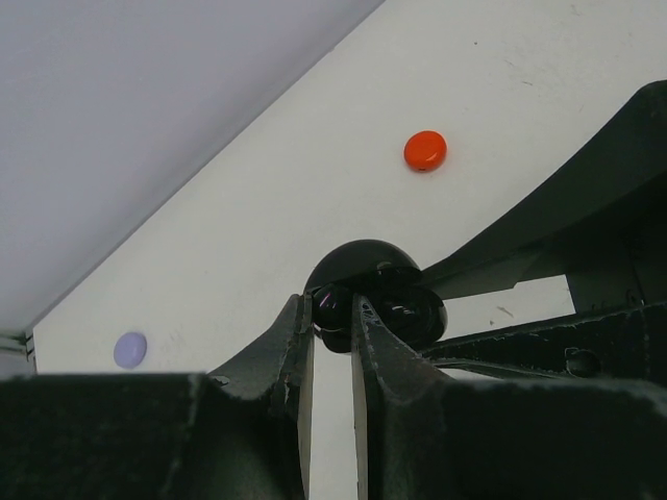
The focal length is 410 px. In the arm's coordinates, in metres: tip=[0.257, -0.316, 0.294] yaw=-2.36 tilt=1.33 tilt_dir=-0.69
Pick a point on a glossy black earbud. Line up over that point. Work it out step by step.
Glossy black earbud: pixel (335, 301)
Spot straight below the gripper: (334, 303)
Gap right in the image ~ 0.002 m
Gap up in the image ~ -0.001 m
Image right, in the arm's axes = (cos(yaw), sin(yaw)) = (cos(-2.36), sin(-2.36)) = (-0.710, -0.704)
Image up, in the arm's axes = (-sin(yaw), cos(yaw)) = (0.704, -0.710)
Move = gap right * image right + gap up * image up = 0.002 * (-0.710, -0.704) + (-0.001) * (0.704, -0.710) = (-0.002, -0.001) m
Goal = tip + move = (0.257, -0.316) + (-0.002, -0.001) = (0.255, -0.317) m
Distance to move = sqrt((-0.002)**2 + (-0.001)**2) = 0.002 m
Already lined up (within 0.02 m)? 0.002 < 0.02, so yes
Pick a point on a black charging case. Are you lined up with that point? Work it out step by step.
Black charging case: pixel (364, 259)
Spot straight below the gripper: (334, 303)
Gap right in the image ~ 0.013 m
Gap up in the image ~ 0.014 m
Image right, in the arm's axes = (cos(yaw), sin(yaw)) = (cos(-2.36), sin(-2.36)) = (-0.710, -0.704)
Image up, in the arm's axes = (-sin(yaw), cos(yaw)) = (0.704, -0.710)
Move = gap right * image right + gap up * image up = 0.013 * (-0.710, -0.704) + 0.014 * (0.704, -0.710) = (0.001, -0.019) m
Goal = tip + move = (0.257, -0.316) + (0.001, -0.019) = (0.258, -0.335) m
Distance to move = sqrt(0.001**2 + (-0.019)**2) = 0.019 m
Lined up (within 0.02 m)? 0.019 < 0.02, so yes
